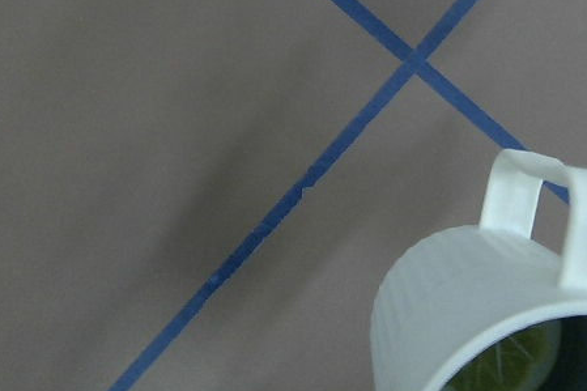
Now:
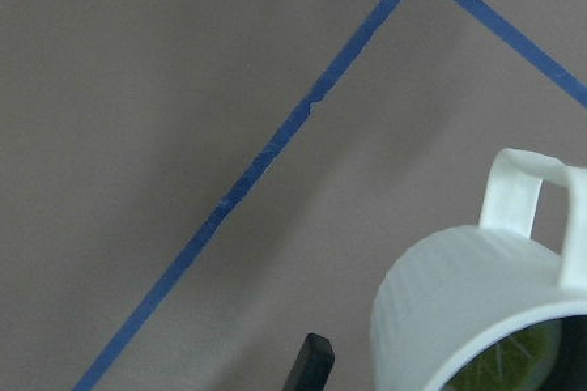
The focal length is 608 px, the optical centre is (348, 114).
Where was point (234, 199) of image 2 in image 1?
[224, 275]
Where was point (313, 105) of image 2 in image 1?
[304, 190]
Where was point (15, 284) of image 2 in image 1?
[7, 345]
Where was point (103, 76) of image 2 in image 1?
[106, 154]
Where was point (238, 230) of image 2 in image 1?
[226, 305]
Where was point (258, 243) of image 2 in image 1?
[245, 318]
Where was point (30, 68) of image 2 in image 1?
[36, 144]
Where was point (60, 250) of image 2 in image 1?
[53, 315]
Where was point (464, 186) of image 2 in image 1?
hidden
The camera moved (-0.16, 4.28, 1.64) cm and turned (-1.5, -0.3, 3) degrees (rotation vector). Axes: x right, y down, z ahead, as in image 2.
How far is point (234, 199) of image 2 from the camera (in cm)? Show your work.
Match in image 1: (224, 275)
Lens distortion: small
With the camera's turn undone = (224, 275) rotated by (1.5, 0.3, -3) degrees = (236, 264)
Parallax in y = 264 − 199 = 65 px
Pixels from centre = 264 − 114 = 150 px
Depth = (focal length × move down − pixels from centre × move ahead) / parallax = (608 × 4.28 − 150 × 1.64) / 65 = (2602.24 − 246) / 65 = 2356.24 / 65 = 36.2 cm
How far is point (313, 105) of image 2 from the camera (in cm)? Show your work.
Match in image 1: (304, 190)
Lens distortion: small
With the camera's turn undone = (304, 190) rotated by (1.5, 0.3, -3) degrees = (311, 176)
Parallax in y = 176 − 105 = 71 px
Pixels from centre = 176 − 114 = 62 px
Depth = (focal length × move down − pixels from centre × move ahead) / parallax = (608 × 4.28 − 62 × 1.64) / 71 = (2602.24 − 101.68) / 71 = 2500.56 / 71 = 35.2 cm
